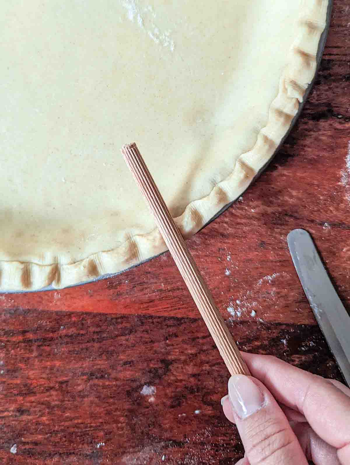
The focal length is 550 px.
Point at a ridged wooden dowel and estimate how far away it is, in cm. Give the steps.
Location: (186, 262)
Edge pixels: (126, 145), (241, 374)
Size in pixels = √((241 − 126)² + (374 − 145)²) = 256 px
Physical size ≈ 10.5 cm
Distance from the camera = focal length × physical size ÷ size in pixels = 550 × 10.5 ÷ 256 = 22.6 cm
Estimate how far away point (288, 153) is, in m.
0.287
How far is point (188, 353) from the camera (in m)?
0.290
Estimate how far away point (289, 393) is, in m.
0.251
